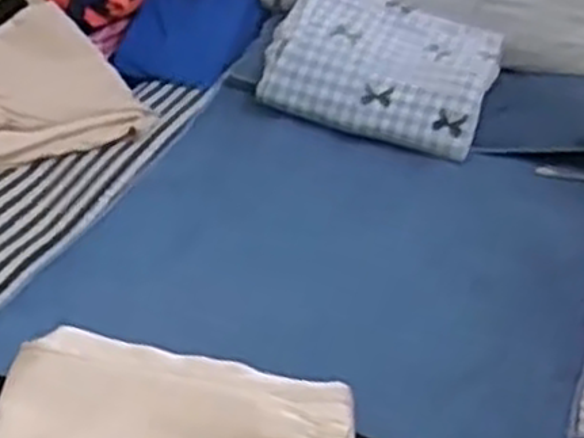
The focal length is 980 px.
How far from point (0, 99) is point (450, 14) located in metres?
0.803

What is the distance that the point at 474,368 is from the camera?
1.155 m

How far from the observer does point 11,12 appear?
171.4 centimetres

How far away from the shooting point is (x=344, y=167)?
158.0cm

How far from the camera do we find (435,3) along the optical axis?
1816mm

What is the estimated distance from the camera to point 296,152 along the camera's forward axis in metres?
1.607

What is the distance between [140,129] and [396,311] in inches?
21.87

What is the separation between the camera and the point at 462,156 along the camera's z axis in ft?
5.359

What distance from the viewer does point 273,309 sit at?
123.8 cm

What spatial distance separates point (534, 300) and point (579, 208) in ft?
0.990

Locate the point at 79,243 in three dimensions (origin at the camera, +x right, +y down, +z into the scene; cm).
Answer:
(-28.5, 3.3, 129.9)

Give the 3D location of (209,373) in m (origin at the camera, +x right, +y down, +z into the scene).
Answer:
(-0.078, 0.145, 0.907)

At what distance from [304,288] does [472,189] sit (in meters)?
0.404

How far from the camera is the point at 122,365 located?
892mm

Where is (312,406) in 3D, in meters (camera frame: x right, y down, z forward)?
(0.018, 0.174, 0.901)

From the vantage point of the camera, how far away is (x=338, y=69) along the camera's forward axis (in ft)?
5.489

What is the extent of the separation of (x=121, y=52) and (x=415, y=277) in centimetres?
82.1
